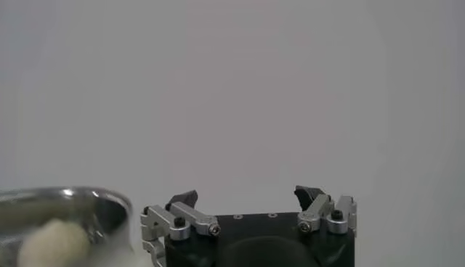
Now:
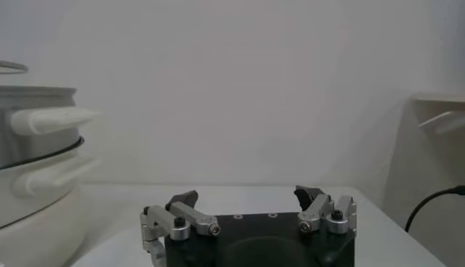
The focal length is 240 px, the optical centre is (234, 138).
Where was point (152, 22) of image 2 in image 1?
[212, 107]
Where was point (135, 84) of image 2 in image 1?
[190, 168]
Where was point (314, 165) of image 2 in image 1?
out of view
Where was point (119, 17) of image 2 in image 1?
[179, 100]
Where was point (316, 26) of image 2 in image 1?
[415, 118]
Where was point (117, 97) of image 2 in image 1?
[172, 179]
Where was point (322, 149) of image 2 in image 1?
out of view
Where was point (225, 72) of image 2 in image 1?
[290, 164]
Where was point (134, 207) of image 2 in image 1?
out of view
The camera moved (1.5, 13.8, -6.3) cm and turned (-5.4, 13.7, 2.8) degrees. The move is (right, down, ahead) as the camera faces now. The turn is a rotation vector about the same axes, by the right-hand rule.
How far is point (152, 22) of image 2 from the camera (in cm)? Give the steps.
Match in image 1: (212, 107)
Lens distortion: small
Corrected for the turn = (212, 107) rotated by (5.4, -13.7, -2.8) degrees = (148, 84)
Disparity in y = 84 - 22 = 62 px
Pixels from centre = 84 - 138 = -54 px
Depth = (focal length * move down - pixels from centre * move ahead) / disparity = (240 * 13.8 - (-54) * (-6.3)) / 62 = (3312 - 340.2) / 62 = 2971.8 / 62 = 47.9 cm
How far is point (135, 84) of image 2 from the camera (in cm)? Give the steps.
Match in image 1: (190, 168)
Lens distortion: small
Corrected for the turn = (190, 168) rotated by (5.4, -13.7, -2.8) degrees = (128, 150)
Disparity in y = 150 - 84 = 66 px
Pixels from centre = 150 - 138 = 12 px
Depth = (focal length * move down - pixels from centre * move ahead) / disparity = (240 * 13.8 - 12 * (-6.3)) / 66 = (3312 - (-75.6)) / 66 = 3387.6 / 66 = 51.3 cm
